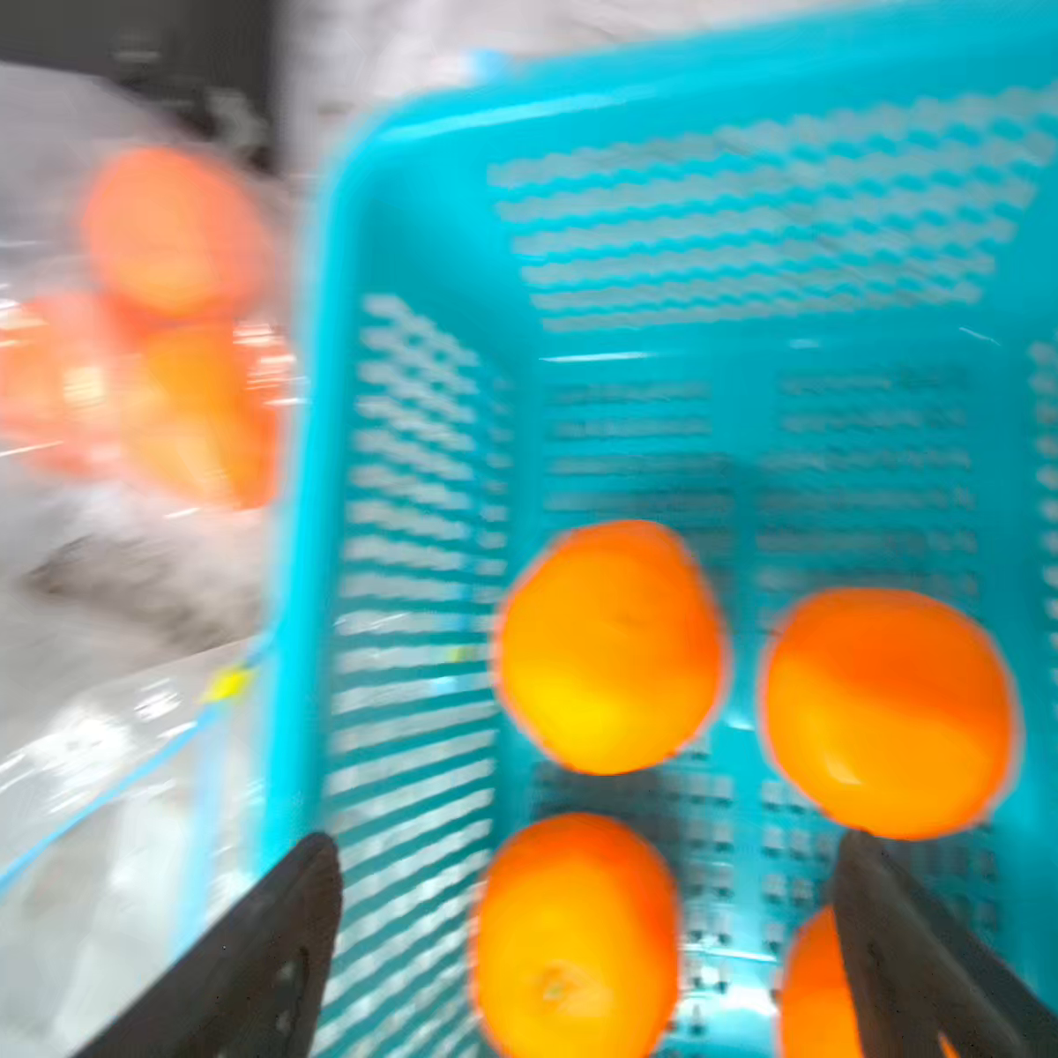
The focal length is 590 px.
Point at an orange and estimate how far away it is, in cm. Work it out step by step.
Position in the image: (573, 942)
Endpoints: (473, 935), (678, 935)
Size in the image = 678 - 473 = 205 px
Actual size ~ 6.8 cm
Depth = focal length * actual size / size in the image = 590 * 6.8 / 205 = 19.6 cm
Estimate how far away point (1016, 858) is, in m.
0.20
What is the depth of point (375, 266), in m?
0.19
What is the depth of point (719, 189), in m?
0.19
